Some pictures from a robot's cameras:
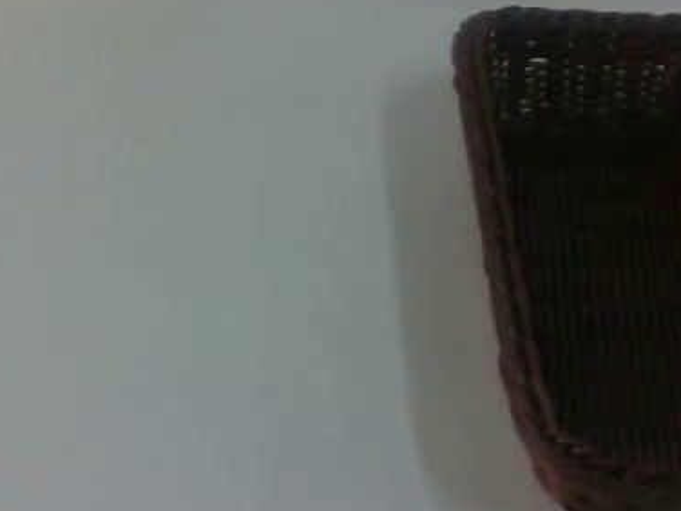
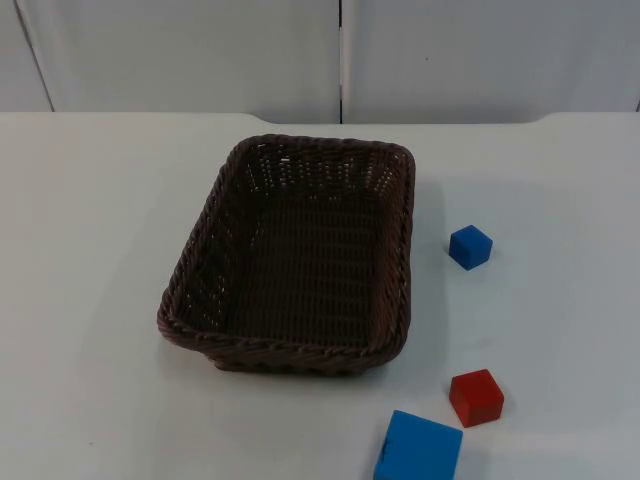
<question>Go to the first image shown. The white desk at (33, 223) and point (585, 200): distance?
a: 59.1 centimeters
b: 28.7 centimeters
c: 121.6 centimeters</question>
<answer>b</answer>
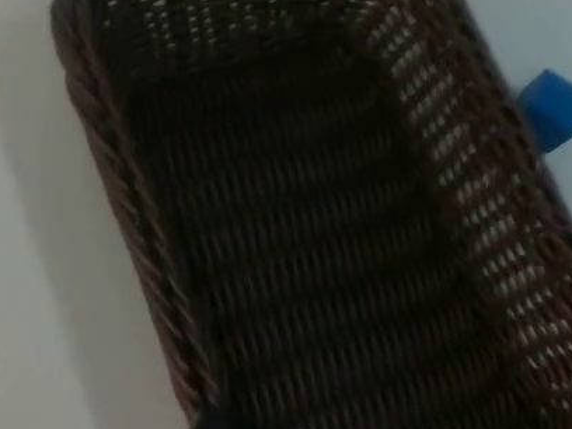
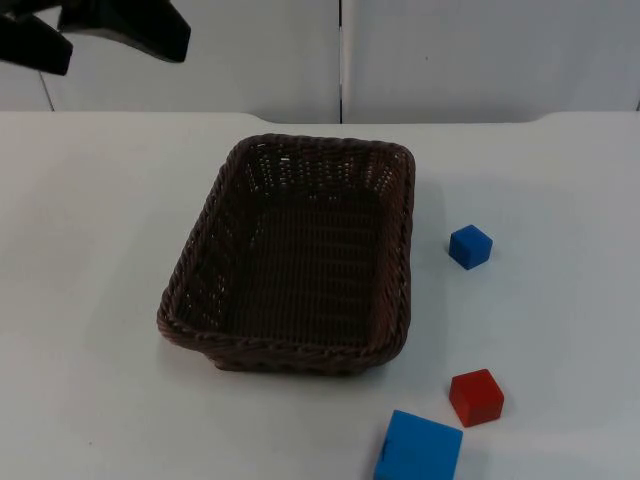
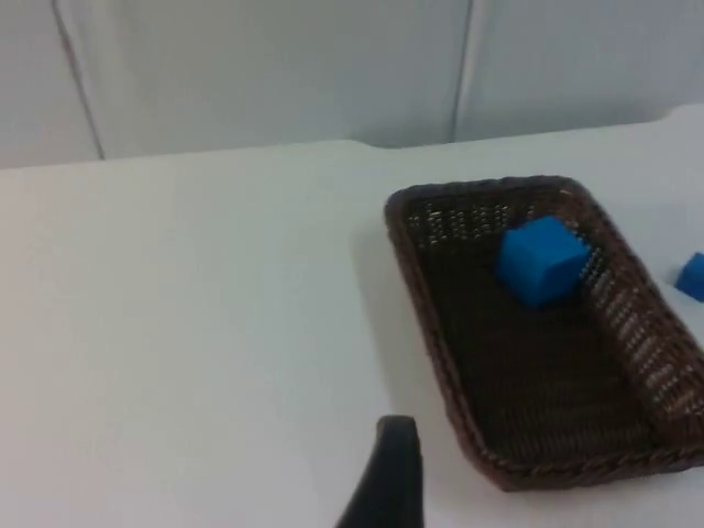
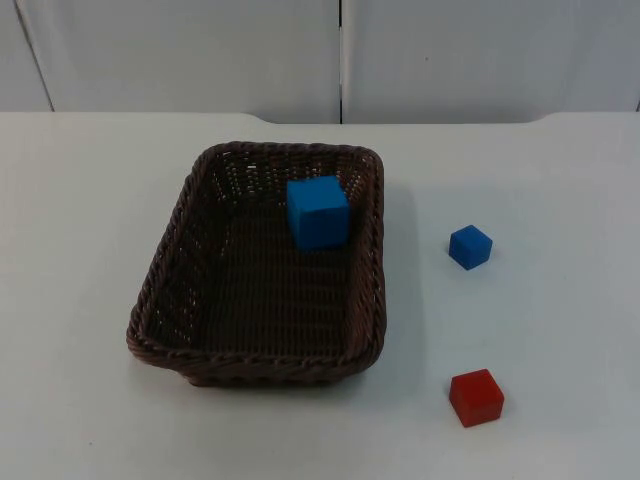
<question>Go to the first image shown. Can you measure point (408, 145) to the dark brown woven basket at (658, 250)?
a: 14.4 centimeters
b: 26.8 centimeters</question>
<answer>a</answer>
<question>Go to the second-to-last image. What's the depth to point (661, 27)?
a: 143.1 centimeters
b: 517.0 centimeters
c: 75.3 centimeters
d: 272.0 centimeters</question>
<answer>c</answer>
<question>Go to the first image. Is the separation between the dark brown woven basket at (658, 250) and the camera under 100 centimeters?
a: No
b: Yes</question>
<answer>b</answer>
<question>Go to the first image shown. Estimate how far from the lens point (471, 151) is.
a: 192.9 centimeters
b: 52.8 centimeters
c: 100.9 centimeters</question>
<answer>b</answer>
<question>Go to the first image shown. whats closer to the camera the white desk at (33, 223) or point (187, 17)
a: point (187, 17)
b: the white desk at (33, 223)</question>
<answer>b</answer>
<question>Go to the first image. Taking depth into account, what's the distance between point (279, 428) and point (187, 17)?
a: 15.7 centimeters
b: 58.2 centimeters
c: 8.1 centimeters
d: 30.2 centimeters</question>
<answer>d</answer>
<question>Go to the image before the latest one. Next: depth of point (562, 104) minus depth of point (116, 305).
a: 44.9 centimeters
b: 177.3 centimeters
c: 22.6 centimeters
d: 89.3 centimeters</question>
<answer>c</answer>
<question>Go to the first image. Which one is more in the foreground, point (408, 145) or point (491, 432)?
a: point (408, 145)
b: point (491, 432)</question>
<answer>b</answer>
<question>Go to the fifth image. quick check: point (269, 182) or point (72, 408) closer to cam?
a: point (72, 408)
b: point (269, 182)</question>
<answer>a</answer>
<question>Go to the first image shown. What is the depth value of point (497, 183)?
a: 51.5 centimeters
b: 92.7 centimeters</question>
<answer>a</answer>
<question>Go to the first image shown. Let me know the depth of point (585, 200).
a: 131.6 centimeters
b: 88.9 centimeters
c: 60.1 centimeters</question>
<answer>c</answer>
